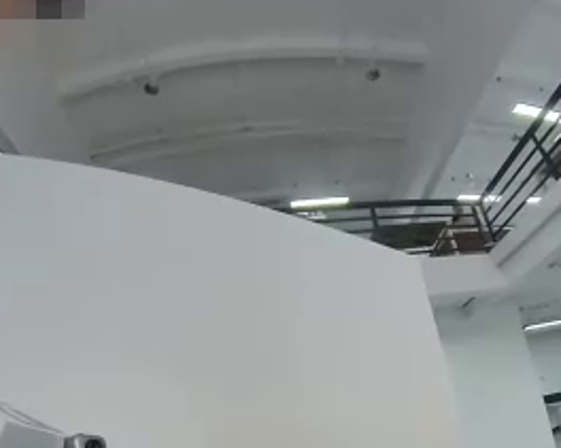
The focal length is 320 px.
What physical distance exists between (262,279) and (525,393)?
4.30 metres

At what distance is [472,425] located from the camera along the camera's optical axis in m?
3.10

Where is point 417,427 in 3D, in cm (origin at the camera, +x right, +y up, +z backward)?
(56.1, -86.5, -109.9)

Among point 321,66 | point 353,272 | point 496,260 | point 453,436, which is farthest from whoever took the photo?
point 321,66

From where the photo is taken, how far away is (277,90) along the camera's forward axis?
5.30 metres

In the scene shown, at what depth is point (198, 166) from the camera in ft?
21.30

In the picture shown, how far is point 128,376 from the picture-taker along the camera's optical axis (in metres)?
1.18

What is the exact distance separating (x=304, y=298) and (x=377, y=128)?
5071mm

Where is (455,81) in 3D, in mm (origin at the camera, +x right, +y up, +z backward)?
(2280, 2187, -4262)

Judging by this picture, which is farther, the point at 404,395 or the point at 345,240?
the point at 345,240

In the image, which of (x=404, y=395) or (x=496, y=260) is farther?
(x=496, y=260)

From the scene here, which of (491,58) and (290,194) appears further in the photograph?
(290,194)

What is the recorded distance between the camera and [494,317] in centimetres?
394.6

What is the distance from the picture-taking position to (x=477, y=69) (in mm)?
3802

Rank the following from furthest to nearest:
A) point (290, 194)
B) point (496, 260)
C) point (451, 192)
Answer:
point (290, 194) > point (451, 192) > point (496, 260)

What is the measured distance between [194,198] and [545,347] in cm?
618.9

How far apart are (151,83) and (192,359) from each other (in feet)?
15.55

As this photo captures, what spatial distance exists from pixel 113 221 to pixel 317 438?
1374 mm

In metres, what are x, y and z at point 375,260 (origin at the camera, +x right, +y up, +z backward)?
(0.490, -0.176, -1.666)

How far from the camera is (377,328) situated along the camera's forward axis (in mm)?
1402

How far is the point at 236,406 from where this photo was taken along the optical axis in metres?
1.14

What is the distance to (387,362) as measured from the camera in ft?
4.25

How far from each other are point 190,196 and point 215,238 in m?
0.32
